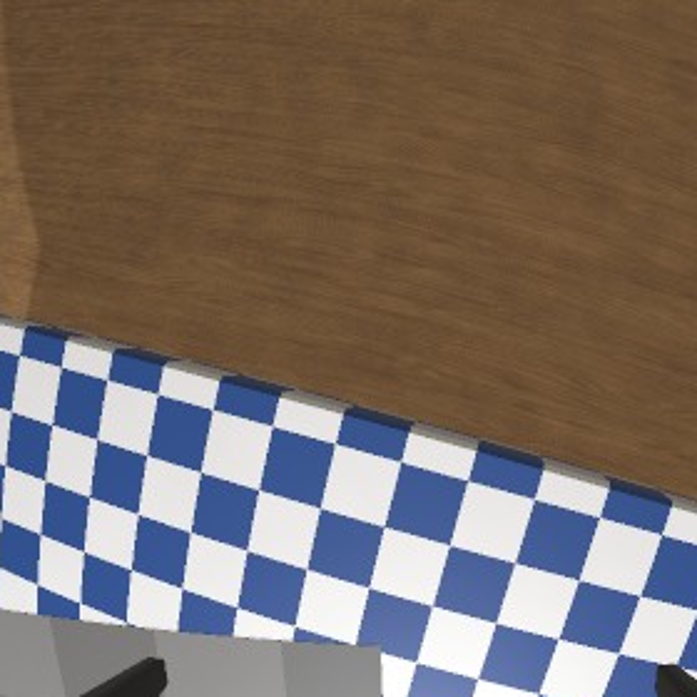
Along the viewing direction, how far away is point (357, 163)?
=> 1030 mm
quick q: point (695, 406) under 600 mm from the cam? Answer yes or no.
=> No
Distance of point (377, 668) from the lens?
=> 237 mm
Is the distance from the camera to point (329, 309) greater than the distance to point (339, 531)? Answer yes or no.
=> Yes
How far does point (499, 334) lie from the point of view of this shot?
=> 976 mm
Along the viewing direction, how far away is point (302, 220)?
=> 1047 mm
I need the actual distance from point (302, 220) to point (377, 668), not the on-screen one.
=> 879 mm
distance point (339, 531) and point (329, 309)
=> 803 mm
